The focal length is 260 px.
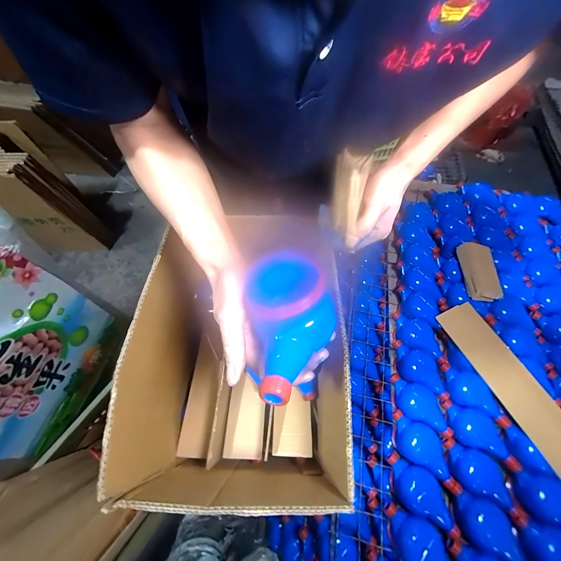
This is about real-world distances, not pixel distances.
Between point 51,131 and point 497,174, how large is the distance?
2534 mm

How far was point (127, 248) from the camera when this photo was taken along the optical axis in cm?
130.9

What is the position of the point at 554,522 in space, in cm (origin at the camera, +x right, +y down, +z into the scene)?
(51.3, 45.2, 48.2)

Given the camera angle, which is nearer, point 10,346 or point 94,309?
point 10,346

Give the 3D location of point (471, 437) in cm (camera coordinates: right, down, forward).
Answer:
(41.1, 33.7, 55.3)

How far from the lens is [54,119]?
1067 millimetres

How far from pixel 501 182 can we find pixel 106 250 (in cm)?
243.9

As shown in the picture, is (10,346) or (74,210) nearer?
(10,346)

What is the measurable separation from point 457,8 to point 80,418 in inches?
40.56

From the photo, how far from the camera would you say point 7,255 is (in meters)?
0.536

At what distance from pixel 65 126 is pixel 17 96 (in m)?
0.233

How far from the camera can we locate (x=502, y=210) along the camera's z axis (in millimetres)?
834

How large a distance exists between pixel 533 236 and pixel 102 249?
171.8 cm

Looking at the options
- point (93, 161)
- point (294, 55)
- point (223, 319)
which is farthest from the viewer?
point (93, 161)

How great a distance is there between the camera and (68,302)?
0.682 metres

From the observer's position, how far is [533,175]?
163.5 centimetres

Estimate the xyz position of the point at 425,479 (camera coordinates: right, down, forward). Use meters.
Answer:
(0.281, 0.386, 0.499)

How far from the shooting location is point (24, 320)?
0.580m

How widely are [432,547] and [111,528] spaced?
2.241 feet

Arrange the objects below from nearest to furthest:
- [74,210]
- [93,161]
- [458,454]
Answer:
[458,454], [74,210], [93,161]

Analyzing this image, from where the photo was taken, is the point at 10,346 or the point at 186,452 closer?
the point at 186,452

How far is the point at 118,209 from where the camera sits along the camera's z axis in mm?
1362

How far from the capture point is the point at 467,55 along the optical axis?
184 mm
